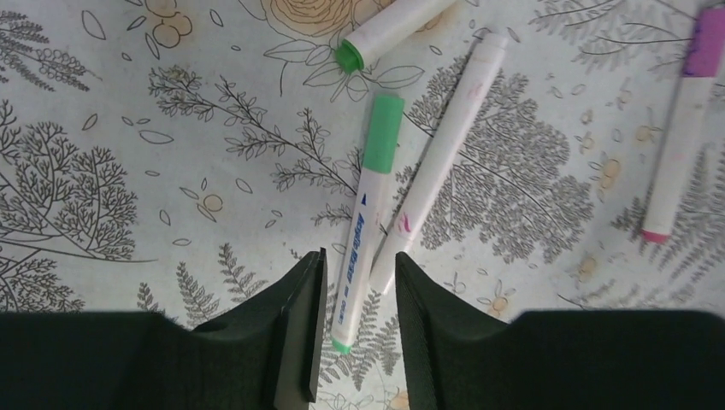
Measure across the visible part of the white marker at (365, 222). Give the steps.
Physical span ≈ 12.0 cm
Opposite edges: (340, 350), (390, 96)
Span in pixels = √((390 − 340)² + (350 − 96)²) = 259 px
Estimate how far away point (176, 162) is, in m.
0.140
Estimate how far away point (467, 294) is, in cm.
20.2
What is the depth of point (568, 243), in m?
0.209
